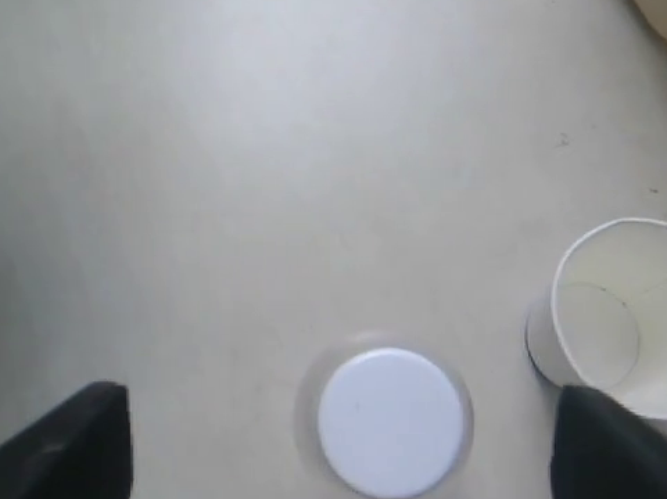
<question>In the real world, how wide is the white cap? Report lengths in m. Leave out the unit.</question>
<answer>0.04</answer>
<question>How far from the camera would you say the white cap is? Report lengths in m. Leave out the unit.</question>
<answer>0.18</answer>
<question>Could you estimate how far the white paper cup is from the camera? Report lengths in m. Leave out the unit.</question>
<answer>0.32</answer>
